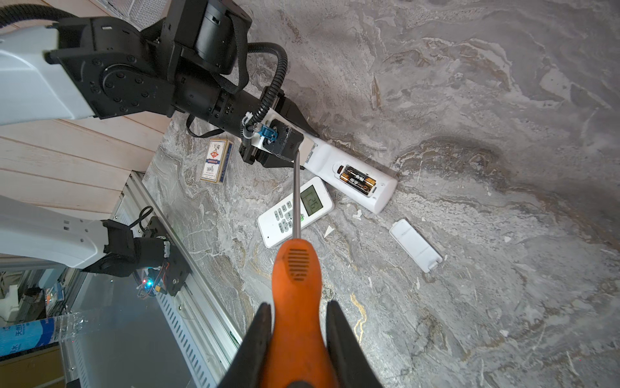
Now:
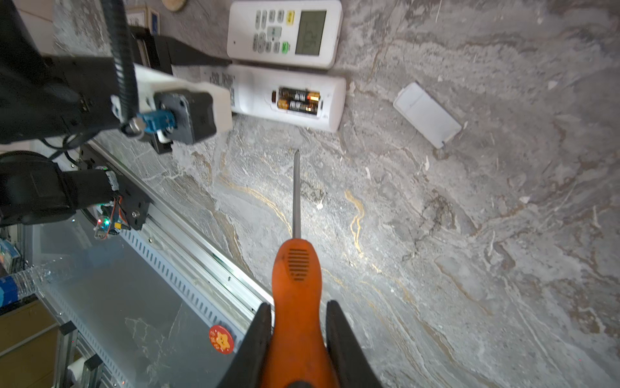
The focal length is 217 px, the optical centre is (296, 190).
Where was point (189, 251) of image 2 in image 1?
[210, 325]
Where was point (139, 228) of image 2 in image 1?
[174, 294]
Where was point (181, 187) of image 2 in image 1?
[218, 265]
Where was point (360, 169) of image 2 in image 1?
[364, 278]
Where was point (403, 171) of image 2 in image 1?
[399, 286]
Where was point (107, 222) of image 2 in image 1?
[149, 283]
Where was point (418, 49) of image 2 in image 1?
[406, 196]
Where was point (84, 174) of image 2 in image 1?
[148, 241]
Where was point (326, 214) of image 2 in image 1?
hidden
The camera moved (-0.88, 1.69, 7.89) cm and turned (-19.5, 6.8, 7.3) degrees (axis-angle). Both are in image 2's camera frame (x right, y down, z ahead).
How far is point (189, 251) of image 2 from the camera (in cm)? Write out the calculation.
In image 1: (210, 325)
Lens distortion: small, but non-square pixels can throw off triangulation
Depth by eye: about 36.3 cm
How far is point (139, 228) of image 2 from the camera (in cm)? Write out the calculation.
In image 1: (174, 294)
Lens distortion: small, but non-square pixels can throw off triangulation
Depth by eye: about 39.7 cm
